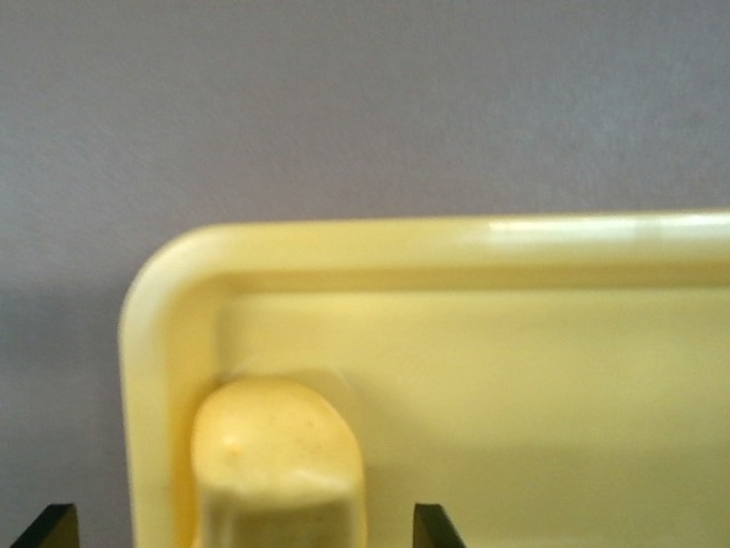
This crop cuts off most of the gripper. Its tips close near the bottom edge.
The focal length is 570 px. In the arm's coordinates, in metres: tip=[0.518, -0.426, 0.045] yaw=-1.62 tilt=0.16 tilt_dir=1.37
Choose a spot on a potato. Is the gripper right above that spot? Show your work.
Potato: at (280, 519)
Spot straight below the gripper: (256, 523)
Offset right in the image ≈ 0.007 m
Offset up in the image ≈ 0.000 m
Image right, in the arm's axes = (cos(yaw), sin(yaw)) = (cos(-1.62), sin(-1.62)) = (-0.049, -0.999)
Image up, in the arm's axes = (-sin(yaw), cos(yaw)) = (0.999, -0.049)
Move = offset right × image right + offset up × image up = 0.007 × (-0.049, -0.999) + 0.000 × (0.999, -0.049) = (0.000, -0.007) m
New position = tip + move = (0.518, -0.426) + (0.000, -0.007) = (0.518, -0.433) m
Length of the move = √(0.000² + (-0.007)²) = 0.007 m
Lined up (within 0.02 m)? 0.007 < 0.02, so yes
